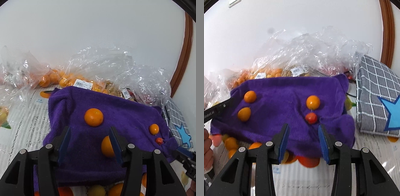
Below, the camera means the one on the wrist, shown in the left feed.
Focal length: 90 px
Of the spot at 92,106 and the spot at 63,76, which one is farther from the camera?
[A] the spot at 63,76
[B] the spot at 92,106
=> [A] the spot at 63,76
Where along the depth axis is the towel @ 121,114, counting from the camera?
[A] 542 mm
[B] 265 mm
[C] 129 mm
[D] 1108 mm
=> [B] 265 mm
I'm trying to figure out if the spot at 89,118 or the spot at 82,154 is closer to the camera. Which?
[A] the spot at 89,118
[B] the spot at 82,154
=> [B] the spot at 82,154
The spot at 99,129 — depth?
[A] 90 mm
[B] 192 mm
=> [B] 192 mm
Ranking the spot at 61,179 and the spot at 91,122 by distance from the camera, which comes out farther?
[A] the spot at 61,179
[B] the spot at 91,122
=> [B] the spot at 91,122
